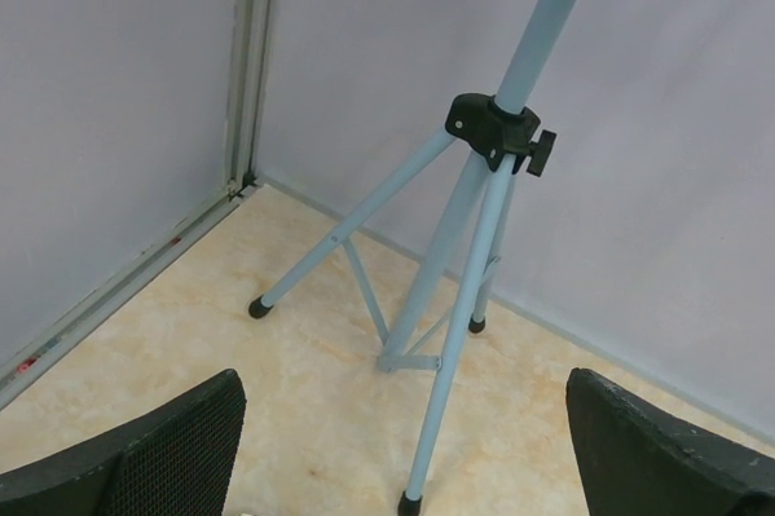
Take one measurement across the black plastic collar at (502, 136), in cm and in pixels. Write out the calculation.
Real size ≈ 6.9 cm
Endpoints: (446, 118), (548, 152)
Size in the image = √((548 − 446)² + (152 − 118)²) = 108 px
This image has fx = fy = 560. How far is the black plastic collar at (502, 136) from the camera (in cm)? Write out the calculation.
Depth = focal length × real size / size in the image = 560 × 6.9 / 108 = 35.8 cm
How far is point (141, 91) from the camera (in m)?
0.506
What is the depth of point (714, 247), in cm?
59.1
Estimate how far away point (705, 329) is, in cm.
65.2
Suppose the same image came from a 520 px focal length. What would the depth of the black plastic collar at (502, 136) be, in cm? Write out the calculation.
Depth = focal length × real size / size in the image = 520 × 6.9 / 108 = 33.2 cm
